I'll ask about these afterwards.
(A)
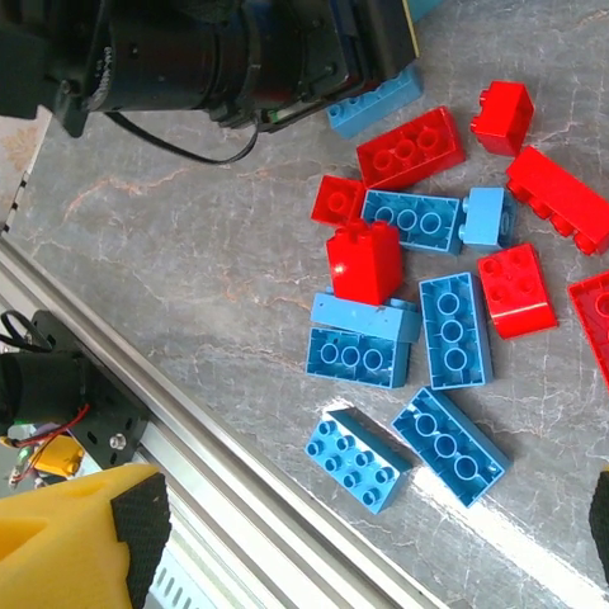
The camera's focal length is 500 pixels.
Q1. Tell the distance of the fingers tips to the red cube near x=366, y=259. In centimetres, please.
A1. About 19.8cm

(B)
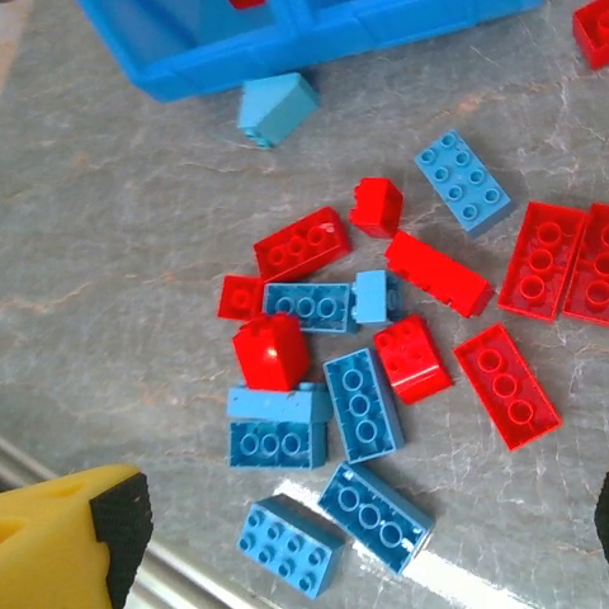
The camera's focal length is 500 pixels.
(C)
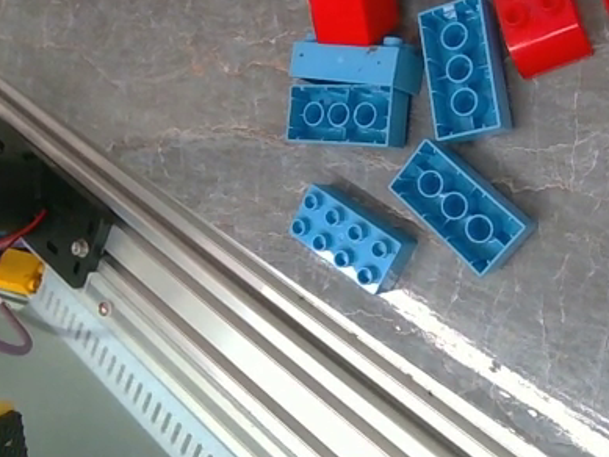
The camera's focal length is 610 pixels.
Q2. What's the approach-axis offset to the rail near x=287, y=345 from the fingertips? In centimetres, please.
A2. About 22.5cm

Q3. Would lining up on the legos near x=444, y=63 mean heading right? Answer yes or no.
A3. Yes

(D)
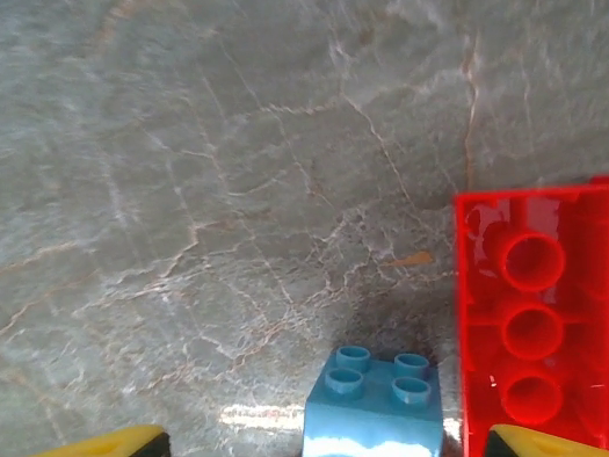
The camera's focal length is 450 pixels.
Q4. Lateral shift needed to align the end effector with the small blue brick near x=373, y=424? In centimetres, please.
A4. 1.1cm right

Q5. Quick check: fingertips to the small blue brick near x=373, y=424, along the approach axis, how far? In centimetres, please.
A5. About 0.9cm

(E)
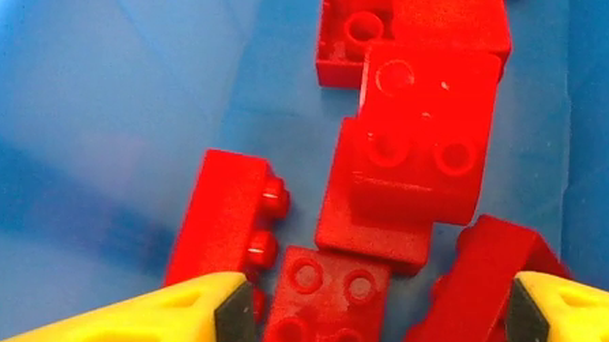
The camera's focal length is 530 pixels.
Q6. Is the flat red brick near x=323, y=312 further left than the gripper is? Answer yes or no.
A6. Yes

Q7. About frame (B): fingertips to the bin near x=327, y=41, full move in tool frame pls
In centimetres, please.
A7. 3.0cm left, 8.4cm up and 31.1cm forward

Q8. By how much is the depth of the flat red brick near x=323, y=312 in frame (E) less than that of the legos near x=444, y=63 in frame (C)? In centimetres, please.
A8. 15.2cm

